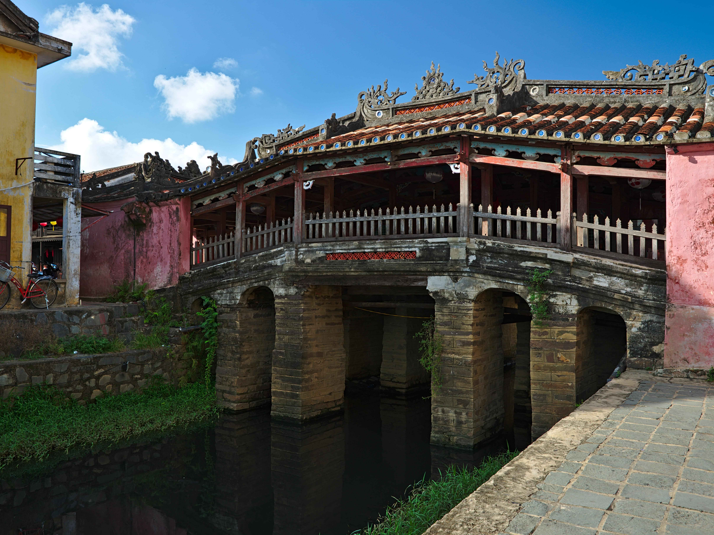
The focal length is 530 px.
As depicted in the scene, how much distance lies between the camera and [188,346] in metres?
13.3

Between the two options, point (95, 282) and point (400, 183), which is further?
point (95, 282)

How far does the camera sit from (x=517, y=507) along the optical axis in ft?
12.7

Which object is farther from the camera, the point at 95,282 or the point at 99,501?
the point at 95,282

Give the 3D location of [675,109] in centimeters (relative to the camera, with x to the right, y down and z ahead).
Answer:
(587, -291, 987)

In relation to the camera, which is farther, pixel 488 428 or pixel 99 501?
pixel 488 428

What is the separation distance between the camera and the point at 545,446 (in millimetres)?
5108

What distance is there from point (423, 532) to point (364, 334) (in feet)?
40.1

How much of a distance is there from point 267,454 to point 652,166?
8.68 meters

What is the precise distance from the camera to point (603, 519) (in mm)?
3646

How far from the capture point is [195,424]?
11750 millimetres

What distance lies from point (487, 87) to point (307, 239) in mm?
5136

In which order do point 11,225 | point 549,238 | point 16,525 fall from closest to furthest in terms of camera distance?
point 16,525 → point 549,238 → point 11,225

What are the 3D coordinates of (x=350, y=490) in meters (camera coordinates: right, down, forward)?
(-0.12, 3.78, 8.98)

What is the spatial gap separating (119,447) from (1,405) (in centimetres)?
226

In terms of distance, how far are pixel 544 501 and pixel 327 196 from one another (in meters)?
8.61

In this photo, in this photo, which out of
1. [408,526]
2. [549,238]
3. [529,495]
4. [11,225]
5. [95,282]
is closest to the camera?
[529,495]

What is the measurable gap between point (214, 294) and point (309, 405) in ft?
12.8

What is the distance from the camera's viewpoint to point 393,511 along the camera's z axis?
26.1 feet

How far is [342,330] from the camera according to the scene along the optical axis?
12480mm

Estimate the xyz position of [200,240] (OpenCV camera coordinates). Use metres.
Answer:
(-4.83, -0.82, 16.19)

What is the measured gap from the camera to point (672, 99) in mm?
10131

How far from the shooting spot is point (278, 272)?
11623 mm
